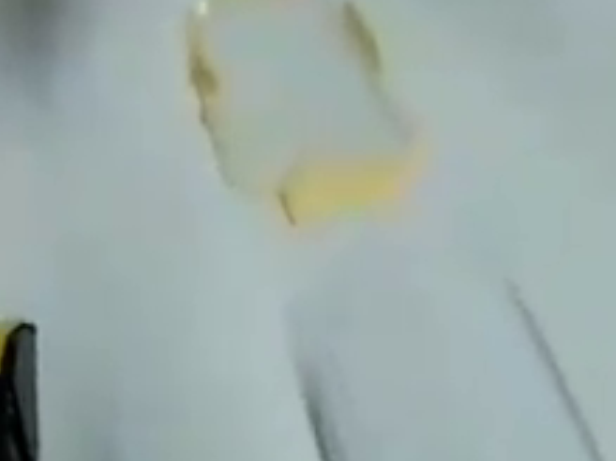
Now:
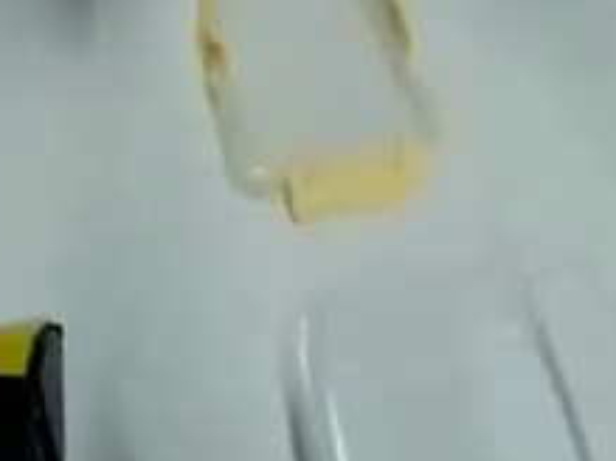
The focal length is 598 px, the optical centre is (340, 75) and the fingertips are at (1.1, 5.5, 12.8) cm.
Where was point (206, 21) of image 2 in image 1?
[197, 53]
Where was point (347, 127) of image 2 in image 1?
[332, 140]
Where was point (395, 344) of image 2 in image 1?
[393, 329]
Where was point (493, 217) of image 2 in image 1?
[475, 216]
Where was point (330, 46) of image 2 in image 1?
[309, 69]
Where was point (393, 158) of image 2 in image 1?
[378, 166]
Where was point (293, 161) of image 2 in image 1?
[286, 173]
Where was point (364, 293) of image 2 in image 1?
[360, 286]
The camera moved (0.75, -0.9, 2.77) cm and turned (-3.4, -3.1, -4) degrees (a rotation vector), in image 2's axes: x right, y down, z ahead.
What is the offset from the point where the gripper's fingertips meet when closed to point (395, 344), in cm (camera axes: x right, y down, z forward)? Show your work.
Same point in image 1: (393, 329)
Lens distortion: significant, but it mostly cancels in the depth
With the camera's turn undone = (393, 329) rotated by (3.4, 3.1, 4) degrees = (408, 293)
Disparity in y = 293 - 344 = -51 px
Pixels from centre = 293 - 75 = 218 px
Depth = (focal length * move down - pixels from centre * move ahead) / disparity = (598 * (-0.9) - 218 * 2.77) / (-51) = (-538.2 - 603.86) / (-51) = -1142.06 / (-51) = 22.4 cm
Right of the camera ≈ 2.2 cm
Down from the camera ≈ 10.9 cm
From the fingertips = (right, down, depth) - fingertips = (2.2, 10.9, 22.4) - (1.1, 5.5, 12.8) = (1.1, 5.4, 9.6) cm
Is that point where the fingertips would close? no
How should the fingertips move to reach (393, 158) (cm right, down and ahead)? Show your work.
Same point in image 1: (378, 166)
Lens distortion: small
With the camera's turn undone = (378, 166) rotated by (3.4, 3.1, 4) degrees = (405, 134)
Disparity in y = 134 - 158 = -24 px
Pixels from centre = 134 - 75 = 59 px
Depth = (focal length * move down - pixels from centre * move ahead) / disparity = (598 * (-0.9) - 59 * 2.77) / (-24) = (-538.2 - 163.43) / (-24) = -701.63 / (-24) = 29.2 cm
Right of the camera = (x - centre x) * depth / focal length = (393 - 340) * 29.2 / 598 = 2.6 cm
Down from the camera = (y - centre y) * depth / focal length = (158 - 75) * 29.2 / 598 = 4.1 cm
From the fingertips = (right, down, depth) - fingertips = (2.6, 4.1, 29.2) - (1.1, 5.5, 12.8) = (1.5, -1.4, 16.4) cm
Is that point where the fingertips would close? no
